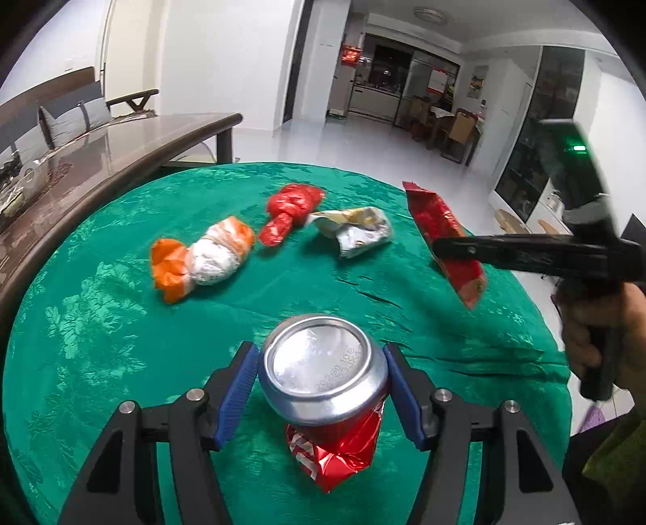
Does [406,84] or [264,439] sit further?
[406,84]

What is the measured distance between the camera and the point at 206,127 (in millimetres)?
515

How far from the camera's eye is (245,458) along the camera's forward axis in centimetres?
11.4

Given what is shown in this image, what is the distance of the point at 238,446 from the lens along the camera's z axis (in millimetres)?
119

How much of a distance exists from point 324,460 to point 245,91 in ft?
8.72

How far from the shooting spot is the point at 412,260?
276 mm

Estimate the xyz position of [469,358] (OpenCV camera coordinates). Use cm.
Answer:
(13.5, 7.1, 18.4)

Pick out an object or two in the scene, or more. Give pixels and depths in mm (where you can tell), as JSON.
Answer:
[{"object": "crushed can", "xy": [323, 376], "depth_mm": 96}, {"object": "table", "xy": [101, 331]}]

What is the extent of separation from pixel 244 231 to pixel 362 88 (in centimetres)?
555.0

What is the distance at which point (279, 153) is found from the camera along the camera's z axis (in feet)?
5.68

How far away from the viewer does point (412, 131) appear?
368.7 cm

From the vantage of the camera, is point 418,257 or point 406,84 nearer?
point 418,257

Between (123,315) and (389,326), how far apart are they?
229mm

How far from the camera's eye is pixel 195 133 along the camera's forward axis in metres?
0.48

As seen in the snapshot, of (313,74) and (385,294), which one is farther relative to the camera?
(313,74)

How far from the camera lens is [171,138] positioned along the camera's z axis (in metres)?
0.43

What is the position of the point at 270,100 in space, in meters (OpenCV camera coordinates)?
(-0.465, -1.723, 1.894)

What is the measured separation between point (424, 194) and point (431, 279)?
0.335ft
